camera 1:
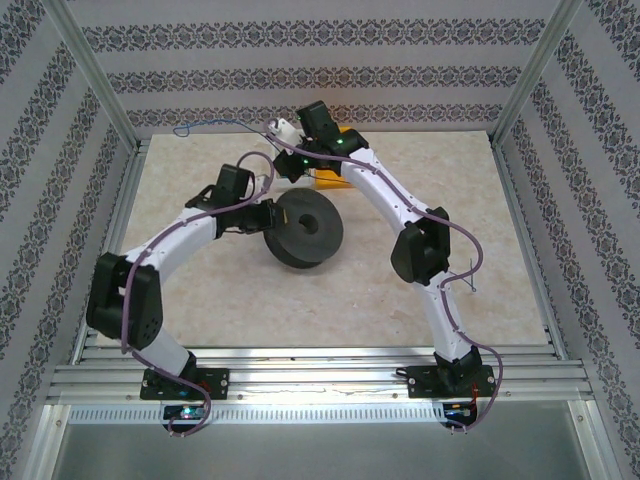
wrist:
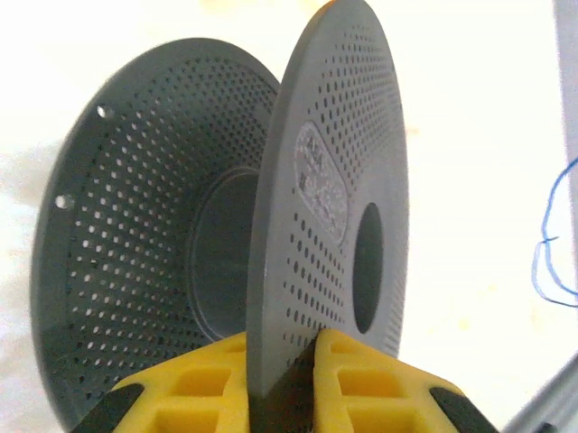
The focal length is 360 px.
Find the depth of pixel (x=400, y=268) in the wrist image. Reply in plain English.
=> Maybe 187 mm.
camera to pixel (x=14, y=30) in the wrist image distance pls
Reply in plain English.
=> Estimated at 166 mm.
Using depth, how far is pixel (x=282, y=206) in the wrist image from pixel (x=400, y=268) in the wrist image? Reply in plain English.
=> Close to 133 mm.
